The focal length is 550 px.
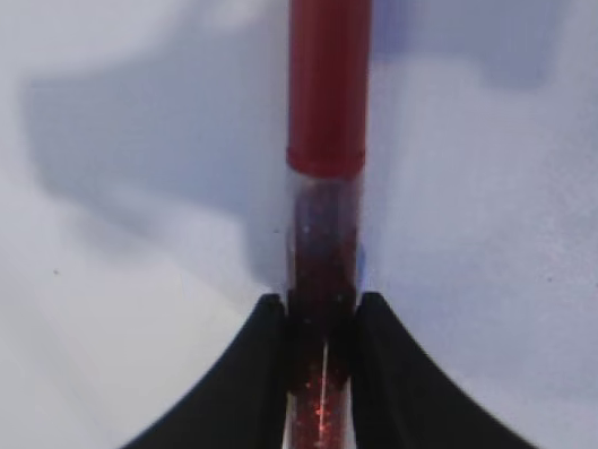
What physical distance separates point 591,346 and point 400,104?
7.8 cm

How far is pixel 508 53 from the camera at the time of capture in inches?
3.81

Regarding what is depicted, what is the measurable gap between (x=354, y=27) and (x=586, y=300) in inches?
3.27

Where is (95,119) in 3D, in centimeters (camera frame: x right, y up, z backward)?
(-4.0, 2.1, -11.1)

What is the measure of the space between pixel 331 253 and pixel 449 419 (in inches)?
1.48

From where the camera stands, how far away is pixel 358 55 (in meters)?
0.091

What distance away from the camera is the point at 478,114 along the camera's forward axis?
103mm

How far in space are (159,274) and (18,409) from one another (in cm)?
6.7

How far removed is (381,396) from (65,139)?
3.10 inches

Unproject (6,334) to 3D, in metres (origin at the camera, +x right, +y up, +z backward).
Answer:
(-0.073, -0.027, -0.145)

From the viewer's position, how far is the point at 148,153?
0.114 metres

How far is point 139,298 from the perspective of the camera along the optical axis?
135 mm

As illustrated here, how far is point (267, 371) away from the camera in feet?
0.293

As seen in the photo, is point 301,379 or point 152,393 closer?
point 301,379

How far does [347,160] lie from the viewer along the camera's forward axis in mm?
96

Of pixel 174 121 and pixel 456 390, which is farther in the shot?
pixel 174 121

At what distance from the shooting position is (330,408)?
0.116 meters

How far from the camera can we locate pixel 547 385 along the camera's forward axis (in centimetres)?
14.0

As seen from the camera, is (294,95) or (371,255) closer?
(294,95)

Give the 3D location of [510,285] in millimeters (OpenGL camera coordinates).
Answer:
(48, -14, -125)

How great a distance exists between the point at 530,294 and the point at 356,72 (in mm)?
69

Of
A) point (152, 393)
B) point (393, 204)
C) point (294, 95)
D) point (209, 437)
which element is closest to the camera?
point (209, 437)

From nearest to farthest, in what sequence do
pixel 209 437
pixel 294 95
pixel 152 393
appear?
pixel 209 437, pixel 294 95, pixel 152 393
